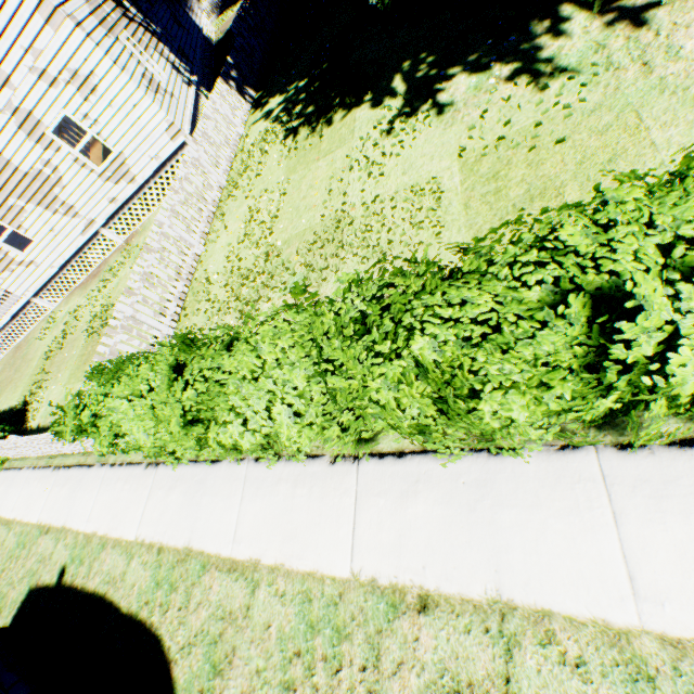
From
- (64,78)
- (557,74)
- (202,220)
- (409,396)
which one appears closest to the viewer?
(409,396)

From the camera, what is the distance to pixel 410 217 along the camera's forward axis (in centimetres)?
518

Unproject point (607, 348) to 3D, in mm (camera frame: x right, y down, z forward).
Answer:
(1348, 8, 1793)

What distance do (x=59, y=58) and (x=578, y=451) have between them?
14605 mm

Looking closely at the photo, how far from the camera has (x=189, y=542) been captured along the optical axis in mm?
4770

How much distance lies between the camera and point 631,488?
101 inches

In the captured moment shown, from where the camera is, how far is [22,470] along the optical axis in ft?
30.2

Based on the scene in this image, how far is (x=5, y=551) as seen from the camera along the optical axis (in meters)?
7.68

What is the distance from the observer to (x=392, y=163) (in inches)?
240

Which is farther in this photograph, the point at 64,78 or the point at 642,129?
the point at 64,78

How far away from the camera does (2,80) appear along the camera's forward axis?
9523 mm

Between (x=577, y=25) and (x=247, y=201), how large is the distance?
7.05m

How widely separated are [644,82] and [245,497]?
6982 mm

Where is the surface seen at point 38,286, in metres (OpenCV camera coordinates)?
(-12.72, -2.48, 14.31)

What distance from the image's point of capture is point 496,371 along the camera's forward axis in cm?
181

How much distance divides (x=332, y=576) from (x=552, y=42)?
25.4 ft

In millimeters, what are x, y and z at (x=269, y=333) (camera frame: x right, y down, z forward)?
(-656, -115, 2936)

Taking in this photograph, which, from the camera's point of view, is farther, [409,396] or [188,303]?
[188,303]

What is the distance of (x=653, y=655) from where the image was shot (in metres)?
2.17

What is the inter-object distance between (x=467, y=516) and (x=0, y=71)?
1511 centimetres

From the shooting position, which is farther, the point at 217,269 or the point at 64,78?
the point at 64,78

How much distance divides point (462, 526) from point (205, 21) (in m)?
32.8

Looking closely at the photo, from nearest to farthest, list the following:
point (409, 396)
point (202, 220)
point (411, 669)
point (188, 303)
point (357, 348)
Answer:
point (409, 396), point (357, 348), point (411, 669), point (188, 303), point (202, 220)
